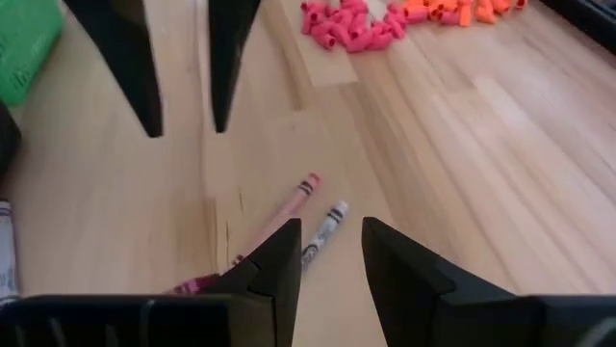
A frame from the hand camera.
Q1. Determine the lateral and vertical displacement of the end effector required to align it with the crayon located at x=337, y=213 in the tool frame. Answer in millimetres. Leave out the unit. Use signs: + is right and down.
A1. 9, 34

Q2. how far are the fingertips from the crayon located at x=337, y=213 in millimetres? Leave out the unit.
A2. 84

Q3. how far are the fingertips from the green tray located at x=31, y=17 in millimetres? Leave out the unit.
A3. 316

